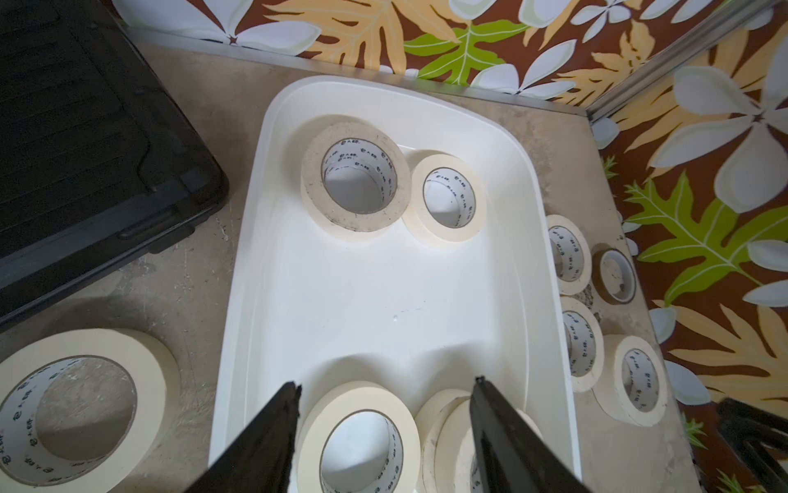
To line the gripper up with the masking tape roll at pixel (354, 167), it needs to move 4.8 centimeters left.
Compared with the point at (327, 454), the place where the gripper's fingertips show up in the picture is higher.
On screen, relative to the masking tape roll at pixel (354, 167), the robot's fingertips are lower.
